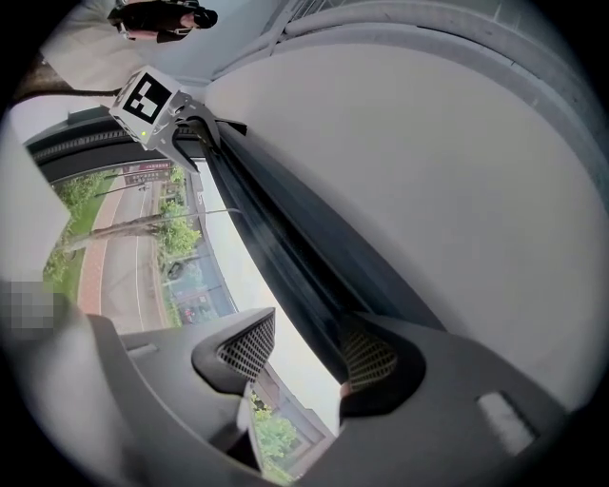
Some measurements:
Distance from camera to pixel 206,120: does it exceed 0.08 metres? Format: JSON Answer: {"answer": true}
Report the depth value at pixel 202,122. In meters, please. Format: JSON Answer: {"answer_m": 0.17}
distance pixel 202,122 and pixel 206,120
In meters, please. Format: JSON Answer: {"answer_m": 0.01}
